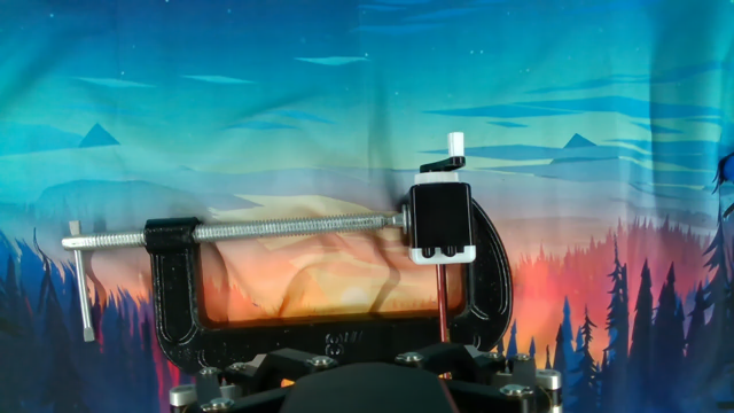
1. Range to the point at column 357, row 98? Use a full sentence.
The distance between the lens and the point at column 357, row 98 is 44.6 centimeters.
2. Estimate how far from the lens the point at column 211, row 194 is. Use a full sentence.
The estimated depth of the point at column 211, row 194 from the camera is 44.2 centimeters.
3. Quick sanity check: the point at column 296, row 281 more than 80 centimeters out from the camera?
No.
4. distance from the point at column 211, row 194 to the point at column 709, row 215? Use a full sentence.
A string stretched from the point at column 211, row 194 to the point at column 709, row 215 would measure 41.9 centimeters.
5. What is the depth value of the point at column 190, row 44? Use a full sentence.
Seen from the camera, the point at column 190, row 44 lies at a depth of 44.2 centimeters.
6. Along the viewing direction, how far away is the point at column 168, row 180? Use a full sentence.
From the lens, the point at column 168, row 180 is about 44.1 centimeters away.
